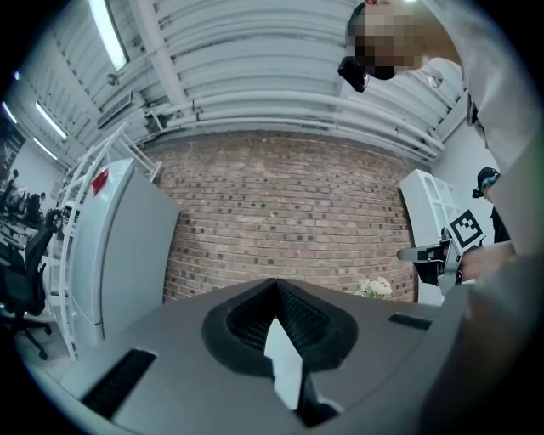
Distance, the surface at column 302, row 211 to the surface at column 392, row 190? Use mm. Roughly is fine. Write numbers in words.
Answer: One thousand seventy millimetres
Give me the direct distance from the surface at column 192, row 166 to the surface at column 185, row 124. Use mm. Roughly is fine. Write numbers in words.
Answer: Five hundred ninety-seven millimetres
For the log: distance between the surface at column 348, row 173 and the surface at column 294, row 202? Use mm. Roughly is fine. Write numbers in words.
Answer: Six hundred fifty-four millimetres
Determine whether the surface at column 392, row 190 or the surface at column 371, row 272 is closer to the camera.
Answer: The surface at column 371, row 272
